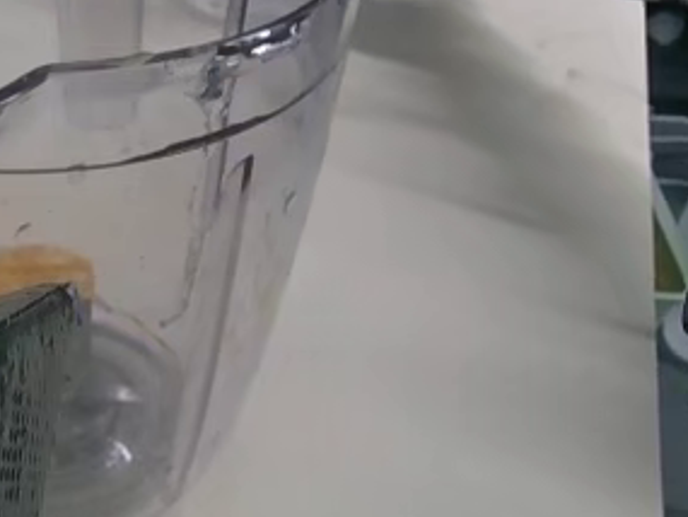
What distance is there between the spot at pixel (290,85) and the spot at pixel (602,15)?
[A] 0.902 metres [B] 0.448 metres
B

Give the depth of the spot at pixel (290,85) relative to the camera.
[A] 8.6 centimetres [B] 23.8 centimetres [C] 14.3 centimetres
C

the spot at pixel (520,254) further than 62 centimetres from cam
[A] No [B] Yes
A

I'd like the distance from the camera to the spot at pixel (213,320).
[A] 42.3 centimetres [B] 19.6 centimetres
B

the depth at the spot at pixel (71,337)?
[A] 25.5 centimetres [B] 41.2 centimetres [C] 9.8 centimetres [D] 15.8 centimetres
C

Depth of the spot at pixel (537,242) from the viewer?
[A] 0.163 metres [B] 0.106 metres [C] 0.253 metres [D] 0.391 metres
D

